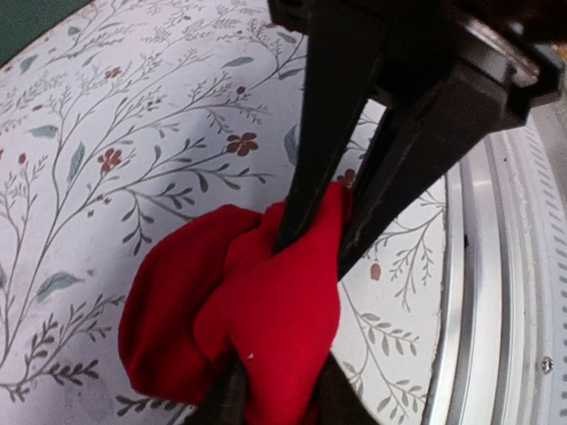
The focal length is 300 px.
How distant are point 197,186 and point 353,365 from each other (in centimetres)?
10.7

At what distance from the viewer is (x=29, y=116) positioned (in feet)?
0.50

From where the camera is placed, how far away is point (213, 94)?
17.8 centimetres

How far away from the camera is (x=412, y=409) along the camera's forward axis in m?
0.10

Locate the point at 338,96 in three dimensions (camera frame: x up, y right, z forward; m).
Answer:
(0.028, 0.014, 0.071)

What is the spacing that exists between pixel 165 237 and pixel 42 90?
175mm

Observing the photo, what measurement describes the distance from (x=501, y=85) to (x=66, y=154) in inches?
7.84

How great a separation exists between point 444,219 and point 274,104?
12.1cm

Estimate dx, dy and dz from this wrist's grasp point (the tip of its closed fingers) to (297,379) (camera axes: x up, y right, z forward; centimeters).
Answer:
(0.6, 0.4, -2.2)

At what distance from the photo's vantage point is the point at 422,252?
13.9 centimetres

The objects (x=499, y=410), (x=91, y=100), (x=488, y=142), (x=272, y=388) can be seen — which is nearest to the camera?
(x=272, y=388)

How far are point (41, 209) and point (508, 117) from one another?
0.21m

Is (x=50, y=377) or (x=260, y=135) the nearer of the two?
(x=50, y=377)

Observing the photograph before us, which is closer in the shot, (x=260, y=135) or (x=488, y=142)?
(x=260, y=135)

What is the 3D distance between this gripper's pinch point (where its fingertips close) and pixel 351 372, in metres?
0.03

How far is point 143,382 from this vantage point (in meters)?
0.09

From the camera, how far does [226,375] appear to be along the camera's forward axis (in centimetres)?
7.3

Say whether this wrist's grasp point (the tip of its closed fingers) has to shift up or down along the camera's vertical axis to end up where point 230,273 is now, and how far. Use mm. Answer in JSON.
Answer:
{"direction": "up", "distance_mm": 29}

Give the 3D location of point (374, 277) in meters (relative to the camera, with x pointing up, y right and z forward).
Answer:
(-0.031, 0.042, 0.129)

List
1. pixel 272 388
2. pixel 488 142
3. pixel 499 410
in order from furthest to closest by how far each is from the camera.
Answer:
pixel 488 142
pixel 499 410
pixel 272 388

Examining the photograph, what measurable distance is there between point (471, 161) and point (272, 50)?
0.17 meters

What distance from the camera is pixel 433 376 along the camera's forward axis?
0.352 ft

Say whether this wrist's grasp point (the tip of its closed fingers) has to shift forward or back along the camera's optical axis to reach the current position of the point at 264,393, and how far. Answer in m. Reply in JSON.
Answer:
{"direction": "back", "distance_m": 0.024}

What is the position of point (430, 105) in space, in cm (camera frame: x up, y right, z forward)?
(2.6, 3.7, 6.7)

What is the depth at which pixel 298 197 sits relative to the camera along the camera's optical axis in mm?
85

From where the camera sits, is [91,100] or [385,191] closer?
[385,191]

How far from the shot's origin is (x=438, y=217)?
0.15 meters
